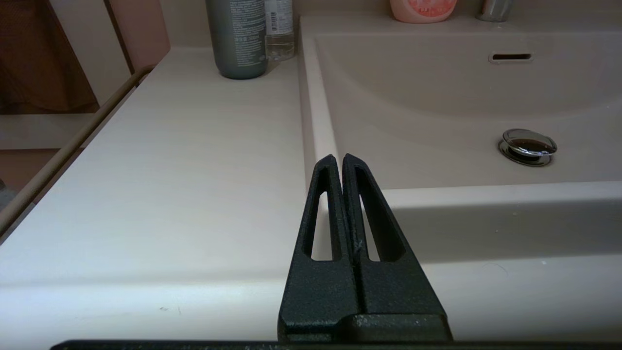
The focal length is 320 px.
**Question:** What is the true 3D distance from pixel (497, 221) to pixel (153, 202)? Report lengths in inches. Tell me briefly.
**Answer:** Around 10.1 in.

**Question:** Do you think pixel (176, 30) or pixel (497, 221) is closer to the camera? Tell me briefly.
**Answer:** Closer: pixel (497, 221)

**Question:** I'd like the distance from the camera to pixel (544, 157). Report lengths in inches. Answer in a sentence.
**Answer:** It's roughly 16.4 in from the lens.

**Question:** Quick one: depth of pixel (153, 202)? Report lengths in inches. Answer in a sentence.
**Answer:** It's roughly 10.6 in from the lens.

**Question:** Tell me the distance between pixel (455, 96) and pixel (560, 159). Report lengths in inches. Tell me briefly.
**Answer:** Roughly 6.5 in.

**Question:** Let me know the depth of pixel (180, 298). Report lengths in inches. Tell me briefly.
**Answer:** Estimated at 8.0 in.

